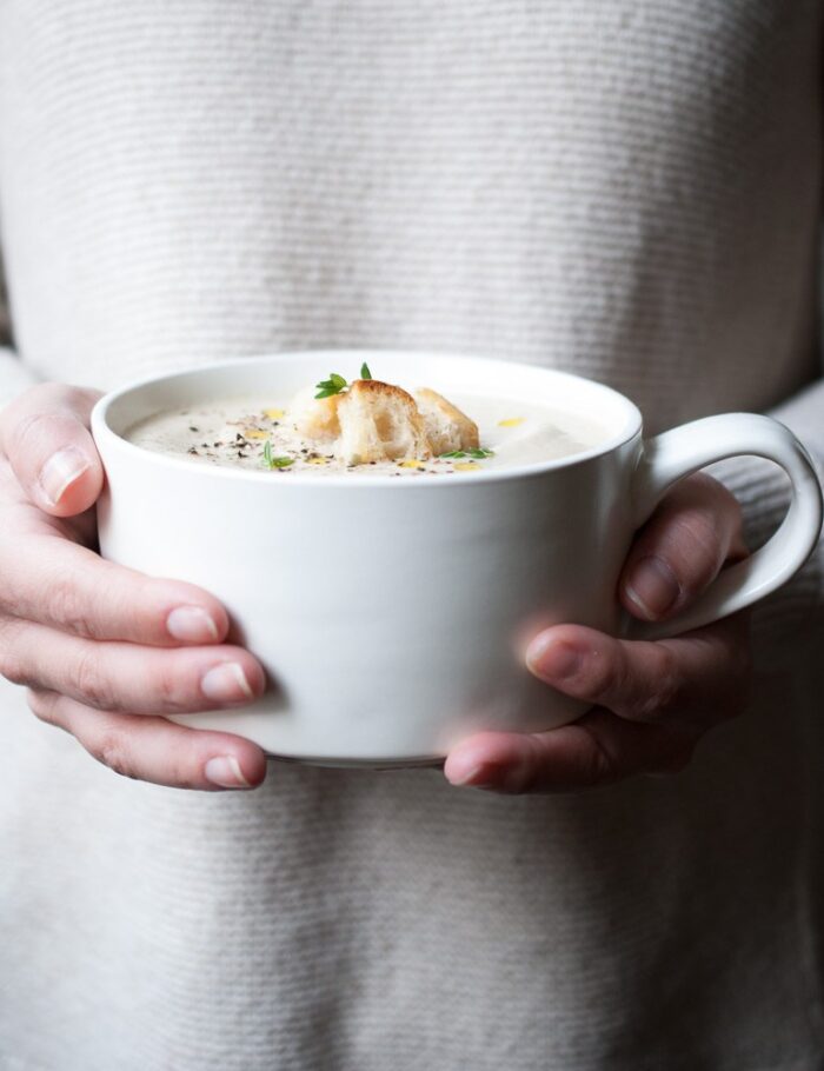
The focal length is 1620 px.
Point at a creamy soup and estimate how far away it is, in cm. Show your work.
Pixel: (291, 452)
Endpoints: (125, 434), (605, 438)
Size in the image = √((605 - 125)² + (438 - 434)²) = 480 px
Physical size ≈ 11.7 cm
Distance from the camera = focal length × physical size / size in the image = 1620 × 11.7 / 480 = 39.5 cm
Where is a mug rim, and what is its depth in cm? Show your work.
Pixel: (354, 479)
Endpoints: (91, 423), (642, 423)
Size in the image = 642 - 91 = 551 px
Physical size ≈ 11.6 cm
Distance from the camera = focal length × physical size / size in the image = 1620 × 11.6 / 551 = 34.1 cm
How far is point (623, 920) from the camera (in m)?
0.521
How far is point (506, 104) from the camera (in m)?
0.496
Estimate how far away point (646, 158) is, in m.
0.504
